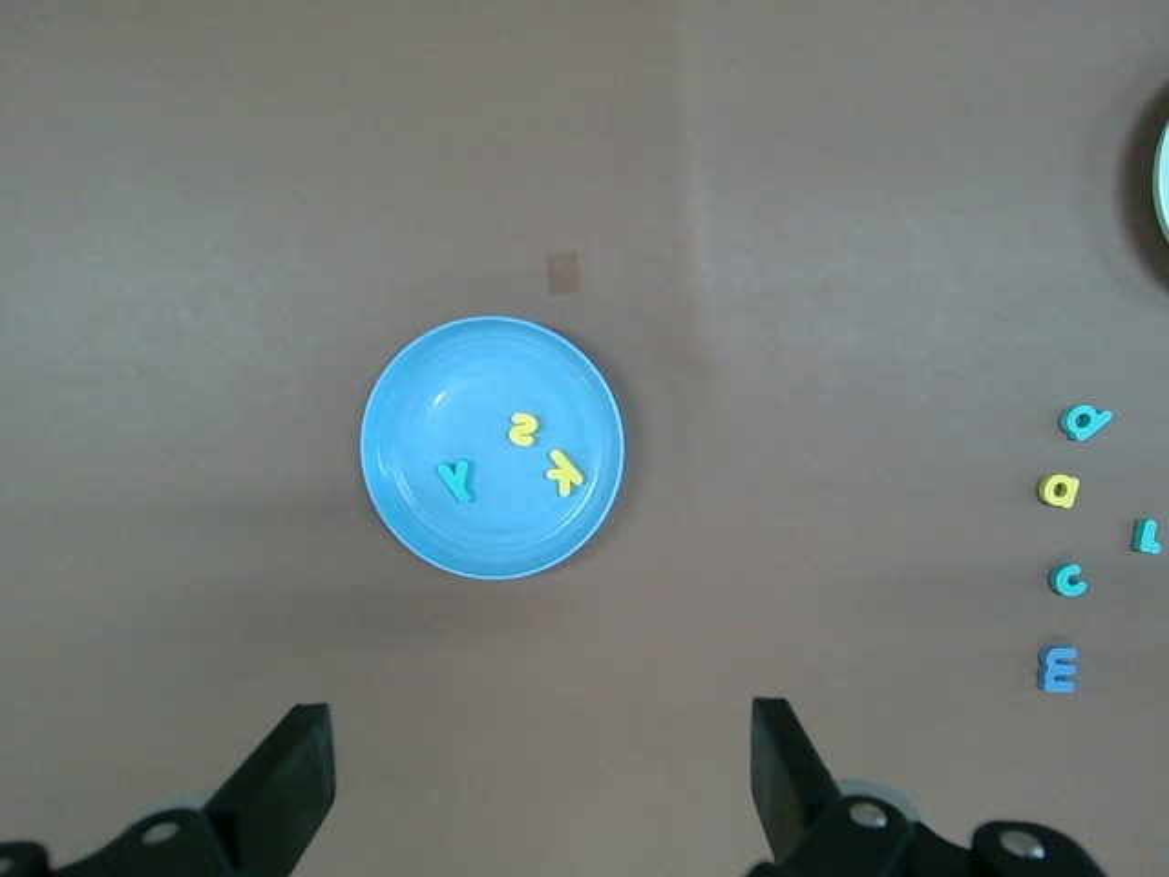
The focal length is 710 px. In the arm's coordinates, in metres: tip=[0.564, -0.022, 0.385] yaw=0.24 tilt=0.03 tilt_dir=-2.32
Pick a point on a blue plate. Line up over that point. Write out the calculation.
Blue plate: pixel (494, 437)
Where the gripper would land: (591, 474)
Gap right in the picture ≈ -0.075 m
Gap up in the picture ≈ 0.029 m
Picture right, in the arm's axes = (cos(yaw), sin(yaw)) = (cos(0.24), sin(0.24)) = (0.971, 0.238)
Picture up, in the arm's axes = (-sin(yaw), cos(yaw)) = (-0.238, 0.971)
Move = gap right × picture right + gap up × picture up = -0.075 × (0.971, 0.238) + 0.029 × (-0.238, 0.971) = (-0.080, 0.010) m
Target = tip + move = (0.564, -0.022) + (-0.080, 0.010) = (0.484, -0.012) m
Length of the move = √((-0.080)² + 0.010²) = 0.081 m
Lined up before moving (within 0.02 m)? 0.081 ≥ 0.02, so no
